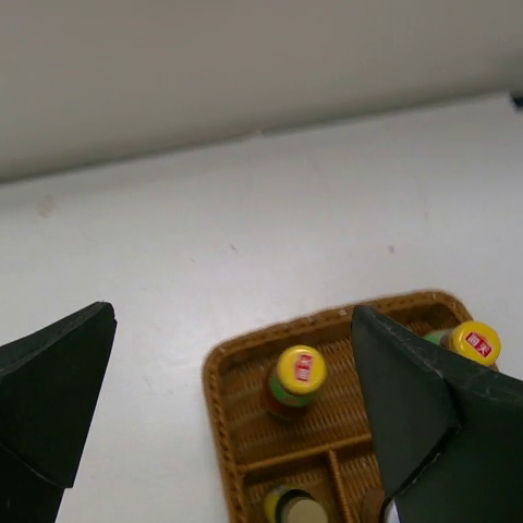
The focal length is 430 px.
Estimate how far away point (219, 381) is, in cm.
44.2
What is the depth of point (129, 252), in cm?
55.7
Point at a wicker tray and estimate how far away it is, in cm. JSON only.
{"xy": [323, 452], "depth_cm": 40.3}
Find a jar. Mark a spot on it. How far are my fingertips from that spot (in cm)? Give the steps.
Where the fingertips would meet: at (230, 313), depth ≈ 14.9 cm
Jar: at (293, 381), depth ≈ 37.3 cm
Ahead = object depth − fingertip depth = 37.3 − 14.9 = 22.4 cm
Right of the fingertips ≈ 4.7 cm
Down from the fingertips ≈ 8.5 cm
Total distance = √(ahead² + right² + down²) = √(22.4² + 4.7² + 8.5²) = 24.4 cm
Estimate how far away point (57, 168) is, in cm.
62.2
